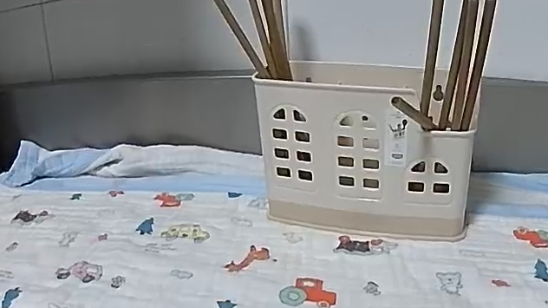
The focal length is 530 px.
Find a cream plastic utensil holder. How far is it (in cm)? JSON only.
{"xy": [349, 165], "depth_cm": 46.7}
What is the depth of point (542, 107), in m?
0.540
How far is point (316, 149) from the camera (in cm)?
46.8
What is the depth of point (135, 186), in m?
0.587
